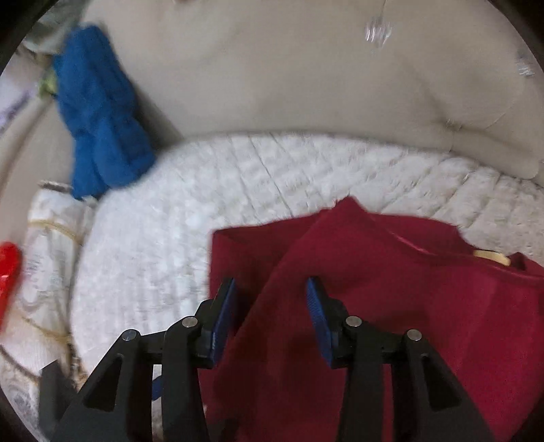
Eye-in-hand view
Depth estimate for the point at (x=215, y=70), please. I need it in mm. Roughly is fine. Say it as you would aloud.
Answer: Two hundred twenty-five millimetres
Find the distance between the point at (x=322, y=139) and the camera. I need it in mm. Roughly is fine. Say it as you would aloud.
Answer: Two hundred thirty-nine millimetres
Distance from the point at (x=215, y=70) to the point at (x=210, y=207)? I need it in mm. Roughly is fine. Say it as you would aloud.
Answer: One hundred ninety-eight millimetres
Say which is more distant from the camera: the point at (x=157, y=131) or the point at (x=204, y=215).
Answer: The point at (x=157, y=131)
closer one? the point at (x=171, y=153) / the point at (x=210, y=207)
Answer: The point at (x=210, y=207)
